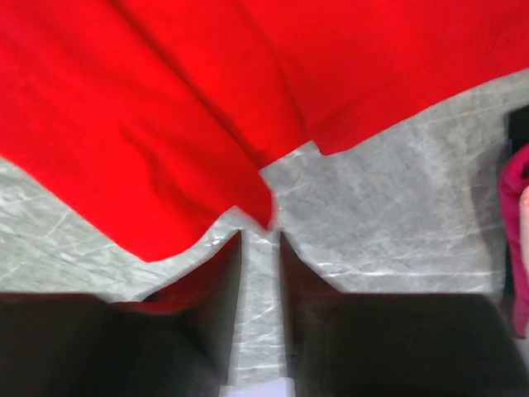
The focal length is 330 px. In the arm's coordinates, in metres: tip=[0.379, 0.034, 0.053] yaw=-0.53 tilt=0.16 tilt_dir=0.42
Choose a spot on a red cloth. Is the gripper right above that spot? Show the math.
Red cloth: at (145, 109)
Where the gripper would land: (256, 202)
Error right in the picture ≈ -0.045 m
Error up in the picture ≈ 0.048 m
Picture right, in the arm's axes = (cos(yaw), sin(yaw)) = (cos(-0.53), sin(-0.53)) = (0.863, -0.506)
Picture up, in the arm's axes = (-sin(yaw), cos(yaw)) = (0.506, 0.863)
Move = error right × picture right + error up × picture up = -0.045 × (0.863, -0.506) + 0.048 × (0.506, 0.863) = (-0.015, 0.064) m
Goal = tip + move = (0.379, 0.034) + (-0.015, 0.064) = (0.364, 0.098) m
Distance to move = √((-0.015)² + 0.064²) = 0.066 m
Lined up (within 0.02 m)? 0.066 ≥ 0.02, so no
